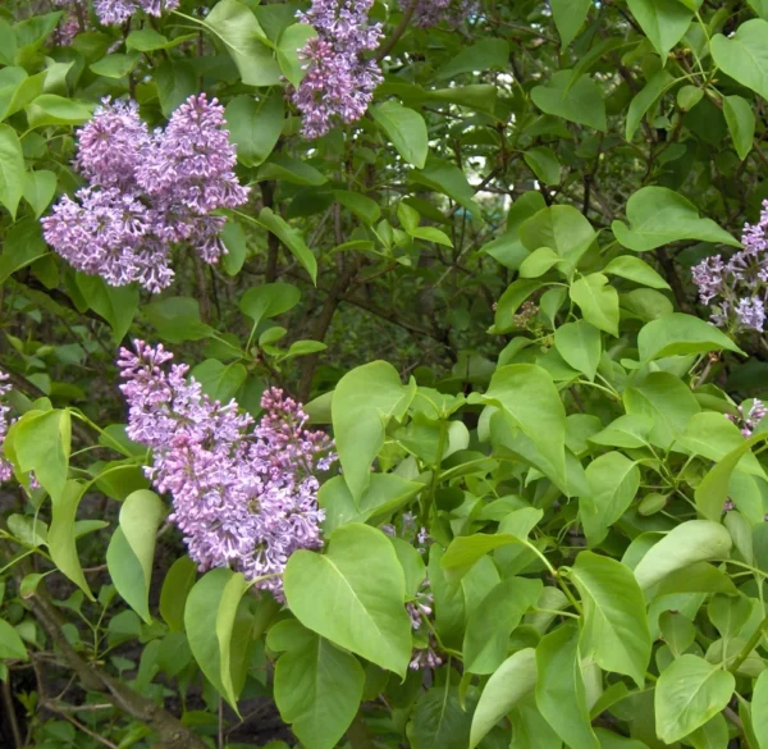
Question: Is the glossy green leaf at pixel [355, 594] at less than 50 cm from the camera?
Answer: no

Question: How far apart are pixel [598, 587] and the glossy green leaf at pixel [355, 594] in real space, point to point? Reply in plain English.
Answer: The straight-line distance between pixel [598, 587] and the glossy green leaf at pixel [355, 594] is 12.9 cm.

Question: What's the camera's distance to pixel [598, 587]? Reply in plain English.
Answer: Pixel [598, 587] has a depth from the camera of 85.0 cm.

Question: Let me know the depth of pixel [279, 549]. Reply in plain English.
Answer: Measured from the camera, pixel [279, 549] is 90.0 cm away.

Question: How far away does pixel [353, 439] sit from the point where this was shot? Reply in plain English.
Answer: In camera coordinates, pixel [353, 439] has a depth of 92.0 cm.

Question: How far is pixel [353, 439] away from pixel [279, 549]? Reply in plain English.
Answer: Taking depth into account, pixel [353, 439] and pixel [279, 549] are 7.6 cm apart.

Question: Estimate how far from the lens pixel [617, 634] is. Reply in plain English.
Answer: The depth of pixel [617, 634] is 83.6 cm.

